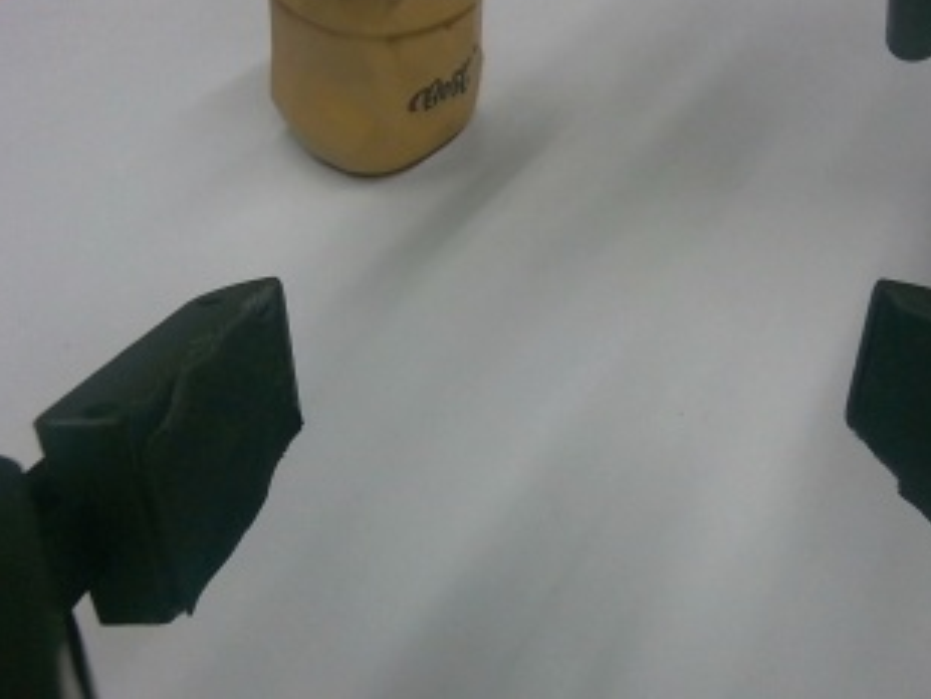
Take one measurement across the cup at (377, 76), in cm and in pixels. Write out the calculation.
Physical size ≈ 7.8 cm
Edge pixels: (272, 76), (480, 76)
Size in pixels = 480 - 272 = 208 px
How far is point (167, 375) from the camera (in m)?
0.069
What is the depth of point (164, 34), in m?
0.303
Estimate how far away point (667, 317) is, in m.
0.240
